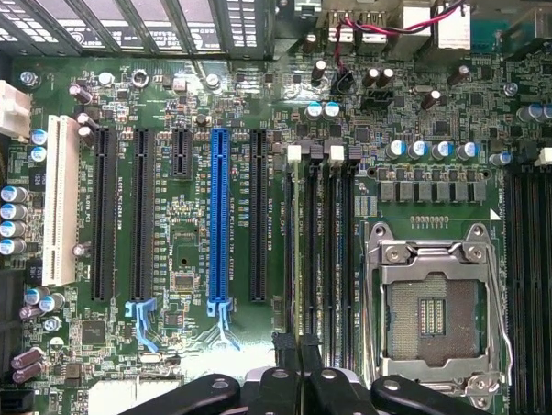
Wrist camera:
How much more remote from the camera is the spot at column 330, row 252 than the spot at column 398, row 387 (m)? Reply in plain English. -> I'd say 0.105 metres.
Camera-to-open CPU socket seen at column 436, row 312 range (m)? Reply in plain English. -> 0.197 metres from the camera.
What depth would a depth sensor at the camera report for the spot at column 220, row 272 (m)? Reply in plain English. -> The spot at column 220, row 272 sits about 0.191 metres away.
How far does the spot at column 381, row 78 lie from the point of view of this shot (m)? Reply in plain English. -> Around 0.197 metres.
